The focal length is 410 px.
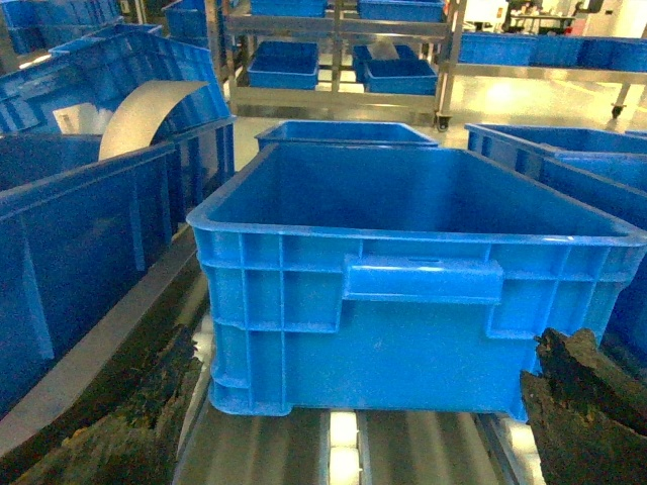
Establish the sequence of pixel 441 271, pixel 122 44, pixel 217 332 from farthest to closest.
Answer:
pixel 122 44, pixel 217 332, pixel 441 271

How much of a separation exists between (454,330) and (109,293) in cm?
39.1

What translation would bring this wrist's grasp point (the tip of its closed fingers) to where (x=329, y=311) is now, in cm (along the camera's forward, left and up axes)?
(18.7, 1.1, -1.9)

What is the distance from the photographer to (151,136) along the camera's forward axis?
22.28 inches

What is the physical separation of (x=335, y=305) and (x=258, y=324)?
2.22 inches

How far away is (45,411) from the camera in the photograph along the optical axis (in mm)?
304

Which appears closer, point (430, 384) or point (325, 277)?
point (325, 277)

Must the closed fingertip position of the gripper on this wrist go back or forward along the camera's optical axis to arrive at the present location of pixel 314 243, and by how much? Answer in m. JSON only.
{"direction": "forward", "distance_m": 0.163}

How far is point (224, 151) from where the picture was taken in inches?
38.41

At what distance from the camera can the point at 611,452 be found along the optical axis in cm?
7.3

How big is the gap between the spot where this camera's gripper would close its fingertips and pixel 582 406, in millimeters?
46

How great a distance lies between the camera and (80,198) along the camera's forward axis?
15.65 inches

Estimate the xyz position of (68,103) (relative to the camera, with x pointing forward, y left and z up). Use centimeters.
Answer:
(65.4, 42.4, 24.1)

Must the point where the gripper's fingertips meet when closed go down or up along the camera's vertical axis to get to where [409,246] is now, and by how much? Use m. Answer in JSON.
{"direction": "up", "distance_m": 0.027}

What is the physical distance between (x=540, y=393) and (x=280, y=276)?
19.3 centimetres

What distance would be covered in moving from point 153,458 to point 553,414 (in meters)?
0.09

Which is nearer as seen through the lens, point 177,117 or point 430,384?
point 430,384

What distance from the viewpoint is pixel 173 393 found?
82 mm

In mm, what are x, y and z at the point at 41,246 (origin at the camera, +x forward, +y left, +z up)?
(346, 247, 6)

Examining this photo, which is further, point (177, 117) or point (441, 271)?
point (177, 117)

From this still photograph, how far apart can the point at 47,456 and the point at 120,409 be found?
0.040 feet

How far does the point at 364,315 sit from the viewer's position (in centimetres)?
29.0

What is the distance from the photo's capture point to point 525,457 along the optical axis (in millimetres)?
306

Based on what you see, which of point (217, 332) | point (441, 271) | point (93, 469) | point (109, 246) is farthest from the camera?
point (109, 246)

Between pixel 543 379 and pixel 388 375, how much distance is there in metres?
0.22

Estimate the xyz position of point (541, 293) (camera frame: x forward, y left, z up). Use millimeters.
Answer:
(281, -144, -28)

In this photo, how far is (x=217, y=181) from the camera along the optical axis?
3.157 ft
